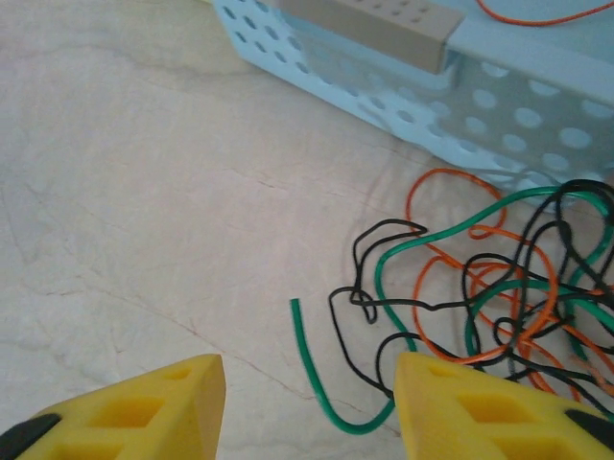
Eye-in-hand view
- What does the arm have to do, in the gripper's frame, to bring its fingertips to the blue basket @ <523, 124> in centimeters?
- right by 7.0 cm / up by 5.0 cm / forward by 5.7 cm
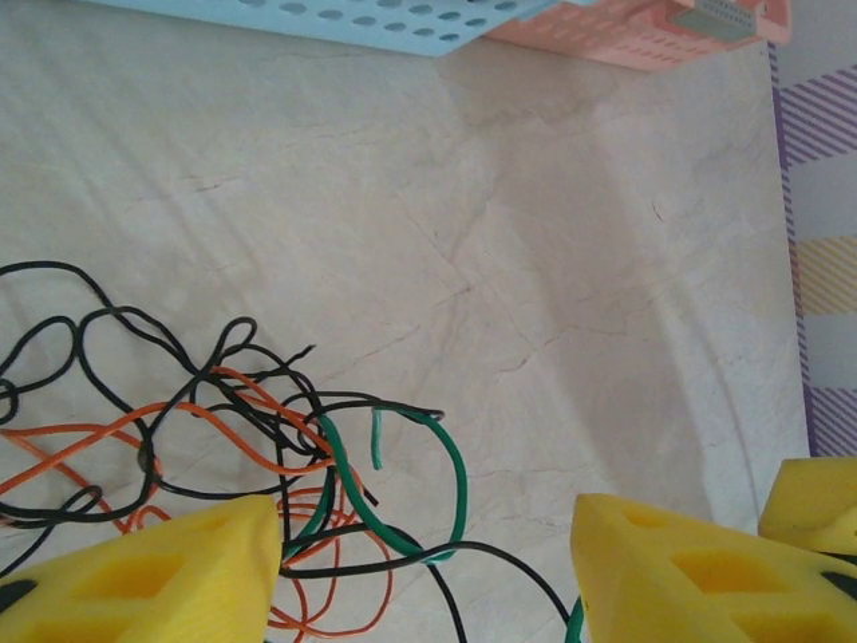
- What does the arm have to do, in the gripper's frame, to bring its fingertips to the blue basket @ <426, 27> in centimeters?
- right by 0.2 cm / up by 8.7 cm / forward by 16.7 cm
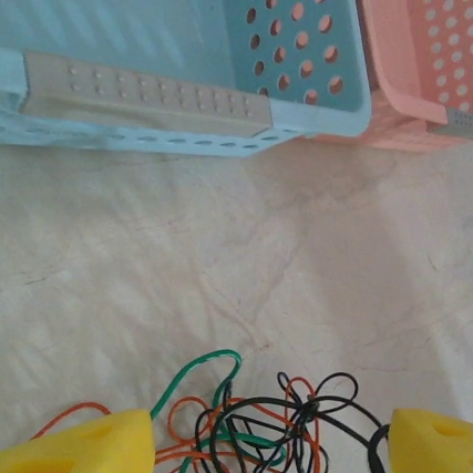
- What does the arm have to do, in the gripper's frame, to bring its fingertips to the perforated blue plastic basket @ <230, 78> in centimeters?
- left by 2.1 cm / up by 6.1 cm / forward by 20.3 cm
